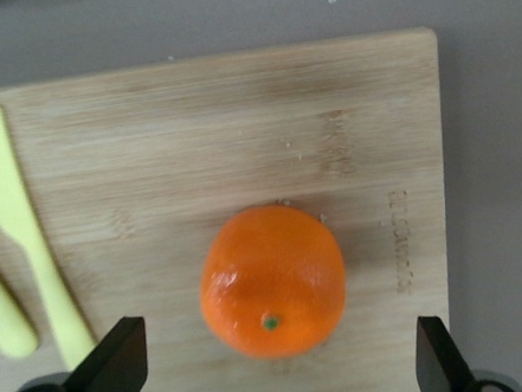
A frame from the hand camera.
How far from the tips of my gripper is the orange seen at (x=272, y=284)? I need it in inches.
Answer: My estimate: 1.7 in.
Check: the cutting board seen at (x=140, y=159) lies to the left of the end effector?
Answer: Yes.
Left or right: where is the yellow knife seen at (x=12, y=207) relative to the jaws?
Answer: Looks like left.
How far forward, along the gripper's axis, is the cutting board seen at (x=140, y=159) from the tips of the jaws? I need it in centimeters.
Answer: The cutting board seen at (x=140, y=159) is 8.2 cm ahead.
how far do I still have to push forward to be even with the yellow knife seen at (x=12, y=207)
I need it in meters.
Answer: Estimated 0.083 m.
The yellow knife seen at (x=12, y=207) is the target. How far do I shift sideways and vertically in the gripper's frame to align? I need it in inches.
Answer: Aligning the claw with the yellow knife seen at (x=12, y=207) in the gripper frame takes 5.9 in to the left and 1.0 in up.
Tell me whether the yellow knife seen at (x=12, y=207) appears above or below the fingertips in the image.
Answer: The yellow knife seen at (x=12, y=207) appears above the fingertips in the image.
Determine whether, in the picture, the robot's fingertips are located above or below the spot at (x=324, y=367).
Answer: In the picture, the robot's fingertips are above the spot at (x=324, y=367).
